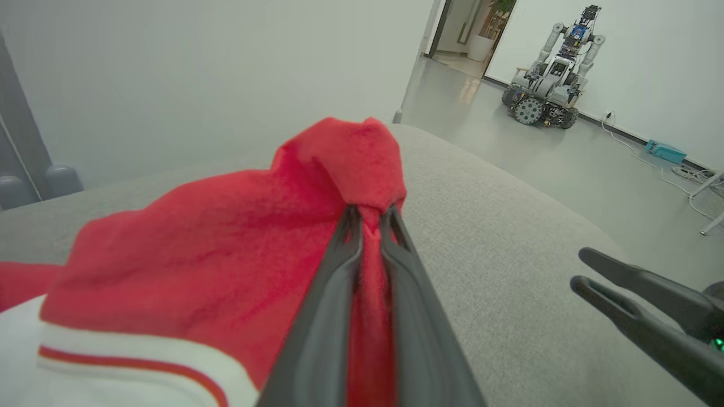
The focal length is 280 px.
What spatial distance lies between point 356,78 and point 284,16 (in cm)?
30.2

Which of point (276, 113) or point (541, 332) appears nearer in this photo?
point (541, 332)

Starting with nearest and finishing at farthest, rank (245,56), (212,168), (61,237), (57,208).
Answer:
(61,237), (57,208), (212,168), (245,56)

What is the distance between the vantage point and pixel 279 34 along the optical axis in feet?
1.905

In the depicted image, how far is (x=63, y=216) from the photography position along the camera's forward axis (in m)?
0.212

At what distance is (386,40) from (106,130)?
0.732 m

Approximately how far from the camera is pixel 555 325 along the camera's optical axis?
10.31 inches

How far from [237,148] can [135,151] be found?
0.202 metres

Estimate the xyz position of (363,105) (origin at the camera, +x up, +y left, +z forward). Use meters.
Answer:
(0.301, -0.005, 0.934)

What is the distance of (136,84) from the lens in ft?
1.466

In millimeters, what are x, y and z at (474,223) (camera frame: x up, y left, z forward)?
(-38, -150, 365)

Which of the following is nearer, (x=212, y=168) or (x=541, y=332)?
(x=541, y=332)

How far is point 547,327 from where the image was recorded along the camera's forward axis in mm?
259

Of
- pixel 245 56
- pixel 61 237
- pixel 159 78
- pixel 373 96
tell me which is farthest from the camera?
pixel 373 96

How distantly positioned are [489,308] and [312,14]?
0.666m

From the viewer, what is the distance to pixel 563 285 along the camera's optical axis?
1.019 ft

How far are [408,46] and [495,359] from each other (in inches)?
37.38

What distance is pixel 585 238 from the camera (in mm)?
395

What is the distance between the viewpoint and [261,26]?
54.4 cm

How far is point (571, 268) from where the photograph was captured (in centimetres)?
33.6

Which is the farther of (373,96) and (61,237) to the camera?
(373,96)

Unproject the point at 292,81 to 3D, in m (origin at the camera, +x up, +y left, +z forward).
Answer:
(0.278, 0.173, 0.670)

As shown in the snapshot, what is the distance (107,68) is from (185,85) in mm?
117
